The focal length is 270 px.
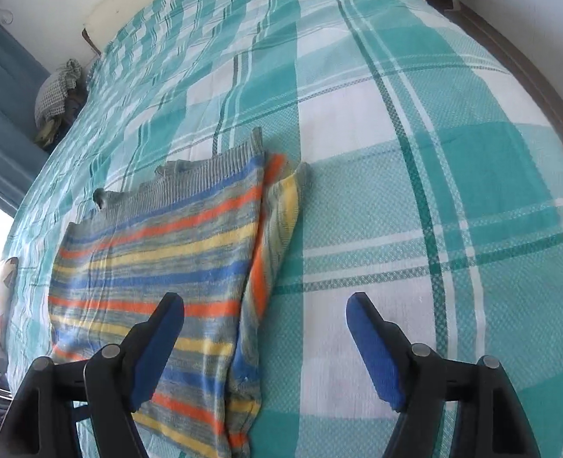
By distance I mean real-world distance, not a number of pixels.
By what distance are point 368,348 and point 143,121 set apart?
1.529 feet

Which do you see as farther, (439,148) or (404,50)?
(404,50)

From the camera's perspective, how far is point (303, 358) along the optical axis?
139 mm

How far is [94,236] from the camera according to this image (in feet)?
1.03

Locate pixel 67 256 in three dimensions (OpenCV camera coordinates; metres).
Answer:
(-0.341, 0.046, 0.325)

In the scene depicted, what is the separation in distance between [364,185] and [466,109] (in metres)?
0.10

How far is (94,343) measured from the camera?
0.22 m

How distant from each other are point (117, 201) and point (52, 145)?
2.16 m

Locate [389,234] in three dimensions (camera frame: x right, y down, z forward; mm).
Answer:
(63, 3, 146)

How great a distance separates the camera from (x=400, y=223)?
14.5cm

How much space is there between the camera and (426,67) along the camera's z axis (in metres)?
0.18

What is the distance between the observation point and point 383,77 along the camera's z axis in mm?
195

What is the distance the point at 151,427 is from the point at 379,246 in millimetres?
218

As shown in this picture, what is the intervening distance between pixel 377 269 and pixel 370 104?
13.1 centimetres

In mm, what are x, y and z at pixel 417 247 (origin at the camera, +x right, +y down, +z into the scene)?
(76, 10, 135)

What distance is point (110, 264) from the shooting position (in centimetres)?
25.5

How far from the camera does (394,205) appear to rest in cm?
15.1

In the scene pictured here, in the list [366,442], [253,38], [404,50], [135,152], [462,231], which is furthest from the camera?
[253,38]

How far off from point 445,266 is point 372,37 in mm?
254

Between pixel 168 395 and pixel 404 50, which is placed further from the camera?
pixel 404 50

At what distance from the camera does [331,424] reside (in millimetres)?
114

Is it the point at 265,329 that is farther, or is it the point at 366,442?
the point at 265,329

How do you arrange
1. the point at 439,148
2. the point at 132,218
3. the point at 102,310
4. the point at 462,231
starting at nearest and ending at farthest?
the point at 462,231, the point at 439,148, the point at 102,310, the point at 132,218
